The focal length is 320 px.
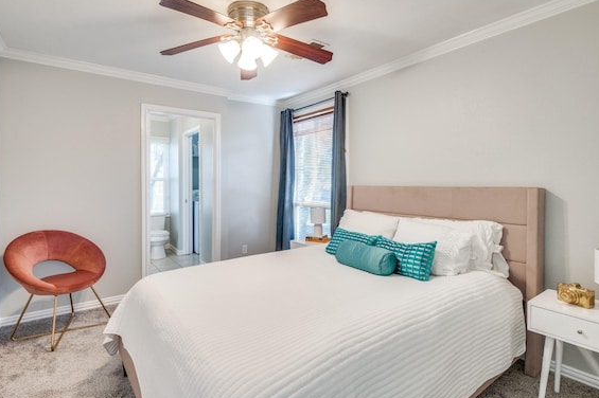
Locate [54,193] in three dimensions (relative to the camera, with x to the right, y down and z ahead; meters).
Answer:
(-2.39, -0.06, 3.09)

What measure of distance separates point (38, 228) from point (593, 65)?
15.1 ft

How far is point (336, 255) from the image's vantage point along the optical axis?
2.51 metres

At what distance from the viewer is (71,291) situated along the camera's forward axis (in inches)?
100

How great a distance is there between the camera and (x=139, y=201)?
3.55 m

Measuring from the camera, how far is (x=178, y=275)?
209 cm

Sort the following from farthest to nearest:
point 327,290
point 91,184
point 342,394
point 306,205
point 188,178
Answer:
point 188,178
point 306,205
point 91,184
point 327,290
point 342,394

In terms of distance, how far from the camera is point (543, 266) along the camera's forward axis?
221 centimetres

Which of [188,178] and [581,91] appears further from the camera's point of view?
[188,178]

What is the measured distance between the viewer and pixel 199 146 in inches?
191

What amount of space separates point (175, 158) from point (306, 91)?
2.99m

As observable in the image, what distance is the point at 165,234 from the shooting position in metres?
5.45

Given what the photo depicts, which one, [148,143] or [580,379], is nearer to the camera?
[580,379]

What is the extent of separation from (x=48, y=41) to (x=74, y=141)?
0.91 meters

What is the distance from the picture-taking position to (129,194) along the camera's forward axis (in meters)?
3.50

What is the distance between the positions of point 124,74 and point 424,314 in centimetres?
364

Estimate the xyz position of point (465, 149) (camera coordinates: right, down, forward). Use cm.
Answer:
(139, -41, 265)

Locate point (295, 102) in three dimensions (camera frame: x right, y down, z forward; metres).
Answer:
(-0.06, -1.37, 4.51)

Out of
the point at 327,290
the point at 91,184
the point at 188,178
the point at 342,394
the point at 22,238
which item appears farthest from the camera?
the point at 188,178

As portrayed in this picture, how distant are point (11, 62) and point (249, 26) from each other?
8.06ft

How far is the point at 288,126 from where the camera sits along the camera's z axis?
14.6 ft

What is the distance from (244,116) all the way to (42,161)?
233 cm

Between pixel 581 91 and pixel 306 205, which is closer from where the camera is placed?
pixel 581 91
